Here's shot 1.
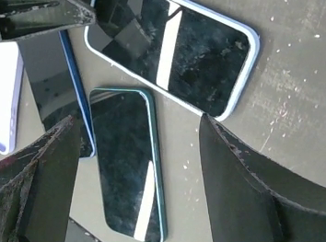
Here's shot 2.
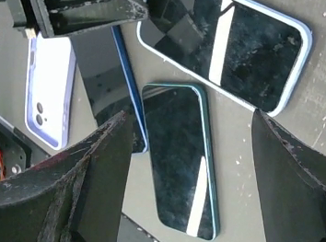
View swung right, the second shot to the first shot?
Yes
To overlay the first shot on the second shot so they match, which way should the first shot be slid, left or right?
Right
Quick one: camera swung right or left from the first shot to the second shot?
Left
